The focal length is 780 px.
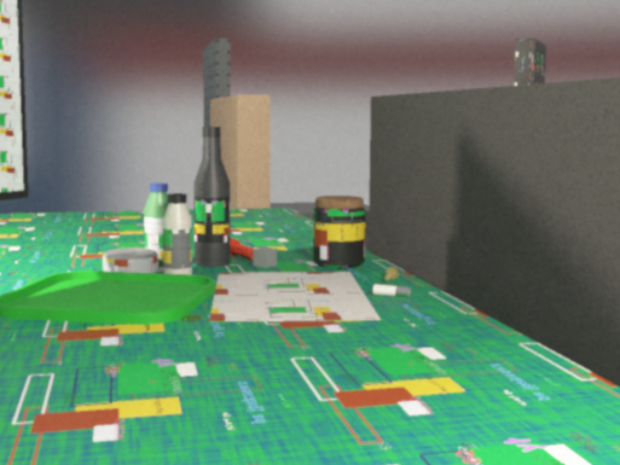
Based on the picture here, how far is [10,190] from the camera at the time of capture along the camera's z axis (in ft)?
3.547

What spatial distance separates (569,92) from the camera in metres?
1.211

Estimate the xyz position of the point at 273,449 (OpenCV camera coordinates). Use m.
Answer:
(-0.027, 0.163, 0.589)

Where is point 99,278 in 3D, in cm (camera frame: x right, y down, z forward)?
(-31.6, 6.9, 116.9)

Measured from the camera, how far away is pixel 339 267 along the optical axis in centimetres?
128.3

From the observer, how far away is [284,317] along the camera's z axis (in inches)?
38.29

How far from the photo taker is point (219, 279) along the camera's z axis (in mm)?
1190

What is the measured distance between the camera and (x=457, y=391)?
0.717 meters

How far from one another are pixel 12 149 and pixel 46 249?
402 millimetres

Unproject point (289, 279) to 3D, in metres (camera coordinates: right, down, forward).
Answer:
(-0.031, 0.072, 1.194)

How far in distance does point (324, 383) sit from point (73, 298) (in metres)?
0.457

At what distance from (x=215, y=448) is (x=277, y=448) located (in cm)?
4.6

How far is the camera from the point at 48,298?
104.4 cm

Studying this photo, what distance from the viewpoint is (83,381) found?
2.407 feet

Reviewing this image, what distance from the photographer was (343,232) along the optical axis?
127.1 centimetres

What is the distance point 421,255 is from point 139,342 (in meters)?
1.075
